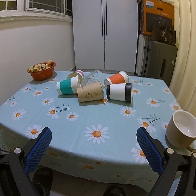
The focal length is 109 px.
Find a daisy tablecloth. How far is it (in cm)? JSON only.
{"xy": [94, 119], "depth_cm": 32.5}
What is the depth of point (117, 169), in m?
0.23
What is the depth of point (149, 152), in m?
0.08
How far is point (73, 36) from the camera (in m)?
1.58
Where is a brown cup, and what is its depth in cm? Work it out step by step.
Location: (90, 94)
Edge pixels: (77, 95), (103, 89)
Size in pixels = sqrt((103 - 77)^2 + (95 - 89)^2) = 27 px
Actual size: about 8.8 cm
Distance = focal length * actual size / size in pixels = 109 * 8.8 / 27 = 35.5 cm
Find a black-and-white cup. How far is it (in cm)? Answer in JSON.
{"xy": [119, 91], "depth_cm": 36.4}
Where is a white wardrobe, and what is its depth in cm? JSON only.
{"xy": [103, 26], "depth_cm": 134.0}
